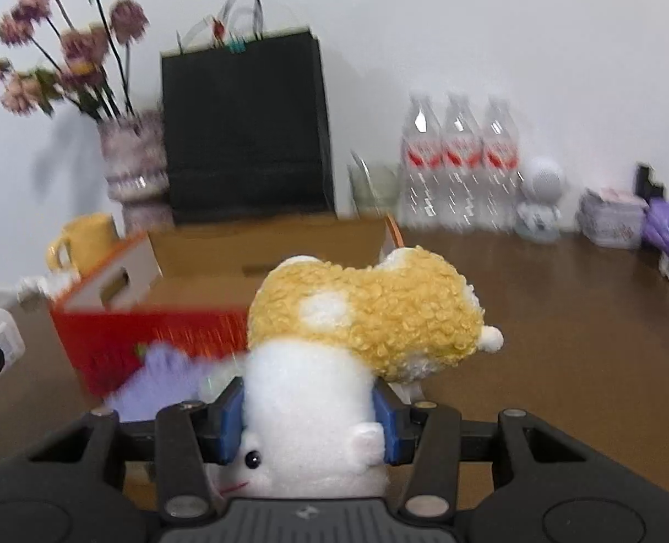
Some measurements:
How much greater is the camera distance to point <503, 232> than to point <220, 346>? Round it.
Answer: Around 32cm
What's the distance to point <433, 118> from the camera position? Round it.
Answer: Around 60cm
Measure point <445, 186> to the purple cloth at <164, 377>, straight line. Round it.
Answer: Around 51cm
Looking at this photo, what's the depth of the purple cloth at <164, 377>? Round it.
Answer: Around 28cm
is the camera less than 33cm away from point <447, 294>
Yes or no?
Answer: Yes
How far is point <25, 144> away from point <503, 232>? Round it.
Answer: Around 105cm
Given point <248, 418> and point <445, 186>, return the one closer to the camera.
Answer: Point <248, 418>
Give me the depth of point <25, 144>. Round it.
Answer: Around 75cm
